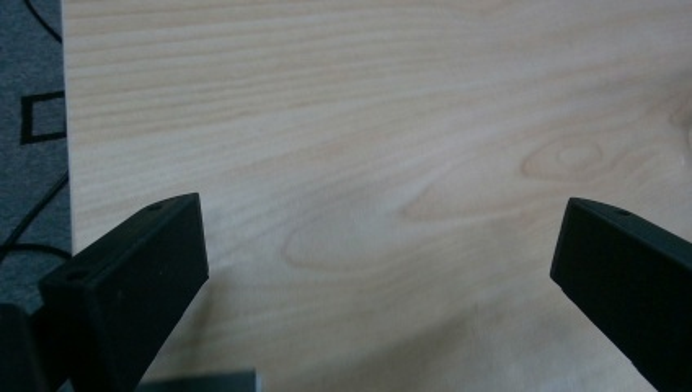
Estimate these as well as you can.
Input: Which of these two is further from the camera: the spot at (186, 84), the spot at (397, 355)?
Output: The spot at (186, 84), by depth.
Input: What's the 3D distance the spot at (477, 298) to the spot at (279, 319)?
Output: roughly 6 centimeters
Input: Where along the depth axis is the spot at (279, 319), counting from the camera?
Output: Close to 10 centimeters.
Input: Which is nearer in depth, the spot at (691, 222) or the spot at (108, 198)?
Output: That would be the spot at (108, 198).
Input: Depth reading at the spot at (477, 298)?
Output: 11 centimeters or so.
